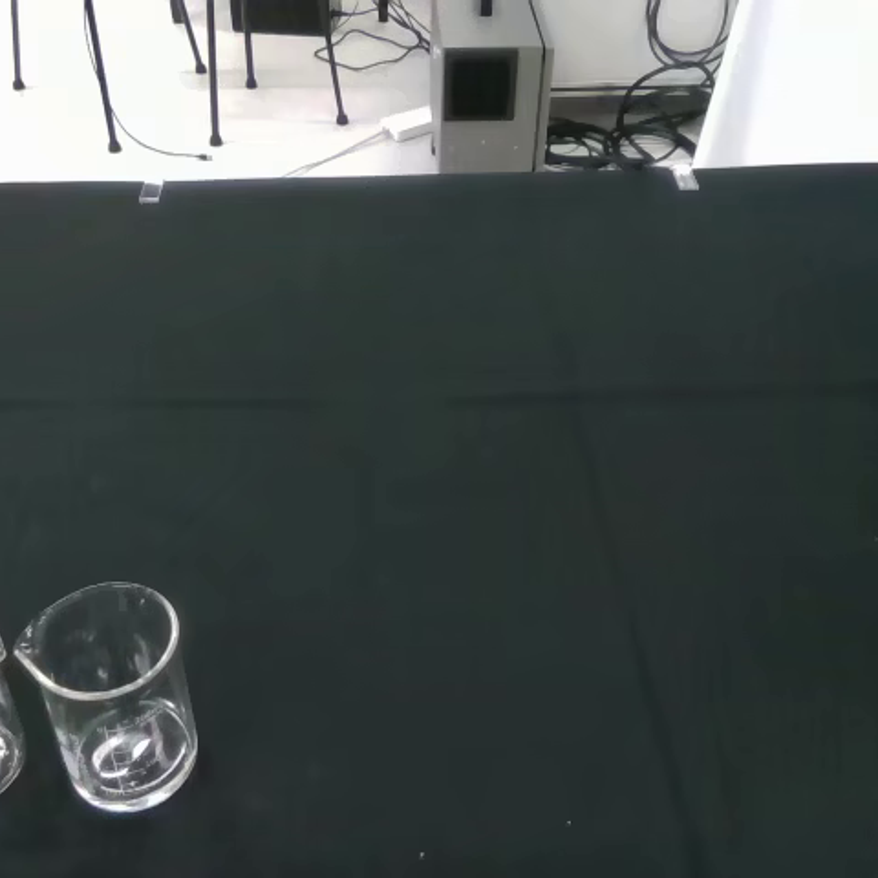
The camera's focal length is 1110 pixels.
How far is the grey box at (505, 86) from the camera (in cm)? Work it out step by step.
Physical span ≈ 23.1 cm
Edges: (432, 86), (551, 86)
Span in the image = 551 - 432 = 119 px
Depth = focal length · physical span / span in the image = 1110 · 23.1 / 119 = 215.5 cm
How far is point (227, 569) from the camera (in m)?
0.673
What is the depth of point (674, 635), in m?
0.637
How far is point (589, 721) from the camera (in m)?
0.593
